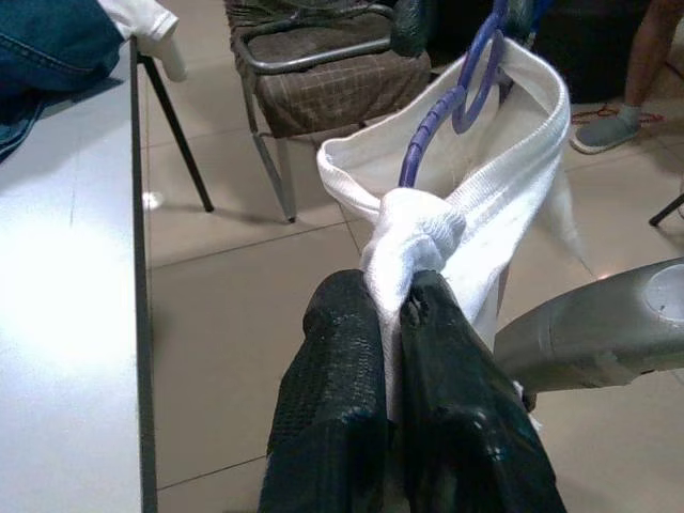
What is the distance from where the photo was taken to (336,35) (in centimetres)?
105.8

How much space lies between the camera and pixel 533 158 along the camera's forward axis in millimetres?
122

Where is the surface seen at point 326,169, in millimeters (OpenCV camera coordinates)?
(-6, -32, 149)

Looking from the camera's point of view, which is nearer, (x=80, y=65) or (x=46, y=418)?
(x=46, y=418)

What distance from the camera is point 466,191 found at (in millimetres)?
115

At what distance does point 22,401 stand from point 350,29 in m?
1.098

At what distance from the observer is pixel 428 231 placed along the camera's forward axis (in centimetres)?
9.0

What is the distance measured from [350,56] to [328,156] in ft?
3.150

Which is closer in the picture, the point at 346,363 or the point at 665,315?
the point at 346,363

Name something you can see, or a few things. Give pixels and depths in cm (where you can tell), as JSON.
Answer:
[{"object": "hanger", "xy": [425, 137]}, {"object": "chair", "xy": [321, 76], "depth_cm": 96.5}]

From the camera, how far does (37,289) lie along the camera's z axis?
26.8cm

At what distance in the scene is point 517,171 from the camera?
121 millimetres

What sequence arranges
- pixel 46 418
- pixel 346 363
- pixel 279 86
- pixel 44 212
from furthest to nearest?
1. pixel 279 86
2. pixel 44 212
3. pixel 46 418
4. pixel 346 363

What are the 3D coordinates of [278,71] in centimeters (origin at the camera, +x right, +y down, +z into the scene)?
(-14.6, -43.1, 96.4)

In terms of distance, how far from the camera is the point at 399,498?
6.9 cm

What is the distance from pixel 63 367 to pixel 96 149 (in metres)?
0.189

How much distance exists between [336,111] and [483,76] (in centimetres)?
93.2

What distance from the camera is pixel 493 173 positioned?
0.385 feet
